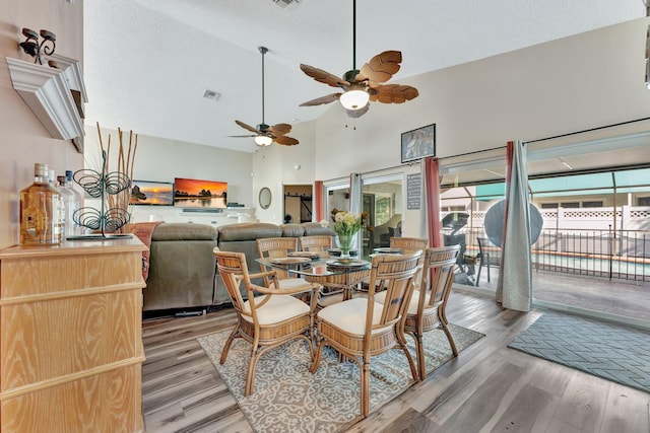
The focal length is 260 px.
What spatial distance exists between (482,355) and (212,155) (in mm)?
8013

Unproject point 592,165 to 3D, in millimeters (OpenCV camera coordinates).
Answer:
(3765, -714, 3646)

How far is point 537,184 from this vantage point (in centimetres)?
372

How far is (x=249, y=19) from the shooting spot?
12.0 feet

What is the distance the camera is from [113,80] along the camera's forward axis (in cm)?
489

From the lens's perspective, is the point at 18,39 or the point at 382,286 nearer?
the point at 18,39

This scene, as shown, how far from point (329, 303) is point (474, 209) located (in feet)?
10.3

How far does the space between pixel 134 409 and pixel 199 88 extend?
586 cm

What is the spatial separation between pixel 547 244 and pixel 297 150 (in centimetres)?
583

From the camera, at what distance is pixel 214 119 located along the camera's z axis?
6.60m

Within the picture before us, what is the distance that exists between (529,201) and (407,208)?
178 cm

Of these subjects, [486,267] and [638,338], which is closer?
[638,338]

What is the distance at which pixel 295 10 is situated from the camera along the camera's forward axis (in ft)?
10.6

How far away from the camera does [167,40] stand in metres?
4.18

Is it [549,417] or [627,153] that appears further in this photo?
[627,153]

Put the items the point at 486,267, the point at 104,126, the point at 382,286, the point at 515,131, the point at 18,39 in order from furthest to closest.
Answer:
the point at 104,126, the point at 486,267, the point at 515,131, the point at 382,286, the point at 18,39

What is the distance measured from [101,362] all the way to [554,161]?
509cm

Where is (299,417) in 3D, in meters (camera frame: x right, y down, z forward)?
(-0.15, 1.16, 1.50)

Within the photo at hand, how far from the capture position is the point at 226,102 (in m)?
6.05

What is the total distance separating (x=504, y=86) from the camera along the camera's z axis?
357 cm

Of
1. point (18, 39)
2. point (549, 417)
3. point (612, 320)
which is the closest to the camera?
point (18, 39)

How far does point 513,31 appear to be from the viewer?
3.10 m

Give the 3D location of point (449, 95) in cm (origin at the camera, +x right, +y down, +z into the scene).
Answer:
(198, -192, 412)
